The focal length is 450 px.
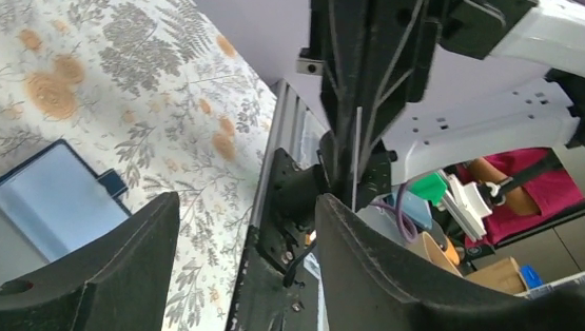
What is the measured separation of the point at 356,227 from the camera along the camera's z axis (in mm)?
111

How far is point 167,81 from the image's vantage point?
50.6cm

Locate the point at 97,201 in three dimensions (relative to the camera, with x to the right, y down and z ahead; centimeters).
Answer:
(-14.4, 2.7, 32.4)

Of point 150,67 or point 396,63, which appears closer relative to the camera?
point 396,63

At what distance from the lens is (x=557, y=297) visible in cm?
3.8

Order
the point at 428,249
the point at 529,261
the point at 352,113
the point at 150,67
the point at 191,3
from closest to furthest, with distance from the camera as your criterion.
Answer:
the point at 352,113, the point at 150,67, the point at 191,3, the point at 428,249, the point at 529,261

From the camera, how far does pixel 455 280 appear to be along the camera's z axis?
0.081 m

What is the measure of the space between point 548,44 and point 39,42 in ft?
1.403

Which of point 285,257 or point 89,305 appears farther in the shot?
point 285,257

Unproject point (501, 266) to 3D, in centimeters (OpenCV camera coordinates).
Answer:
(192.2, 92.7, 441.0)

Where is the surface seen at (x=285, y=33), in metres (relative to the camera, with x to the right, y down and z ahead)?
(-0.014, -0.226, 0.765)

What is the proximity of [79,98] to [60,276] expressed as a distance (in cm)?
34.3

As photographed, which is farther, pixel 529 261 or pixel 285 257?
pixel 529 261

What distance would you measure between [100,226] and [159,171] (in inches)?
4.31

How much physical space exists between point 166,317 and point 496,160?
148.9 centimetres

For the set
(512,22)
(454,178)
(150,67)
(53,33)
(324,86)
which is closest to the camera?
(324,86)

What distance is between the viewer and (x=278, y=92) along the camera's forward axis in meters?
0.777

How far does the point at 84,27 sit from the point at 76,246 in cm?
24.0

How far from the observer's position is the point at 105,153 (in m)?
0.374

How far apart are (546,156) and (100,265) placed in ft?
5.248

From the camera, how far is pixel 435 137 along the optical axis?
48.7 cm

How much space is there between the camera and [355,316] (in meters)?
0.090

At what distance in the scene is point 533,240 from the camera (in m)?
4.914
